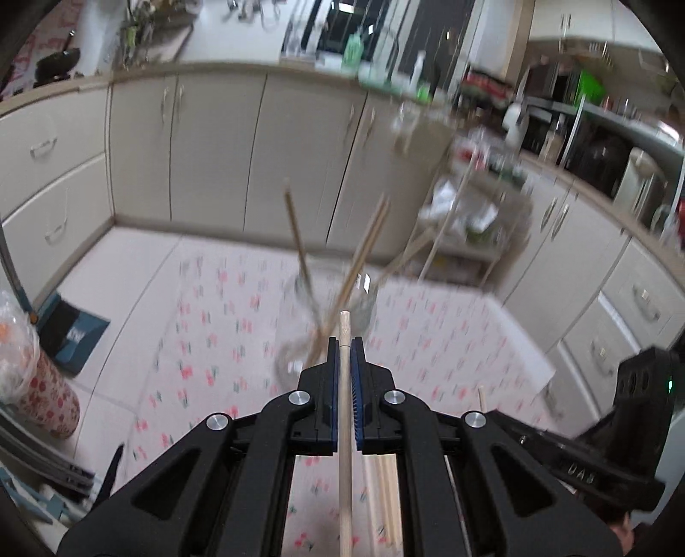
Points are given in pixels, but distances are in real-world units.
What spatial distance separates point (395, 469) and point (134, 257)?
1196 millimetres

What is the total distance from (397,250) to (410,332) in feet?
2.921

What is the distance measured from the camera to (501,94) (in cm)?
92.9

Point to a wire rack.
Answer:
[466, 214]

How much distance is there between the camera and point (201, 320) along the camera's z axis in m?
0.277

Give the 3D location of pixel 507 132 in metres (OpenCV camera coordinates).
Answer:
(0.778, -0.686, 0.915)

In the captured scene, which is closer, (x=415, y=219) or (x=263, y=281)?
(x=263, y=281)

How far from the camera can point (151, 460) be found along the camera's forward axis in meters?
0.140

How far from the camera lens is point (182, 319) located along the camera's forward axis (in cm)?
26.9

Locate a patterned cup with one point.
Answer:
(46, 398)

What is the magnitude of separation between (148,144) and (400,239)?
1.214 meters

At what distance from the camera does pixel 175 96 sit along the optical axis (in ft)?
2.252

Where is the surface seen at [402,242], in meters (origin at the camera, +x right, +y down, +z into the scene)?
(0.277, -0.167, 1.178)

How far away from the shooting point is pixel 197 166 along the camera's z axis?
35.41 inches

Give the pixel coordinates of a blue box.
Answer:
[72,334]

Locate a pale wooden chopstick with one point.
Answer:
(344, 428)

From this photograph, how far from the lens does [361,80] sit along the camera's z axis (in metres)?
0.744

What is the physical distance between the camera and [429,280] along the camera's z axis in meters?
1.058

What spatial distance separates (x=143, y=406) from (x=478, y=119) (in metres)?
1.324

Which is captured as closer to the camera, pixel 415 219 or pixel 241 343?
pixel 241 343

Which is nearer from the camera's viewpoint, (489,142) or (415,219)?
(489,142)

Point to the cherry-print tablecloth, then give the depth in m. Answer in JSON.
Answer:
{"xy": [450, 342], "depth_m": 0.360}

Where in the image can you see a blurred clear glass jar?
[308, 334]
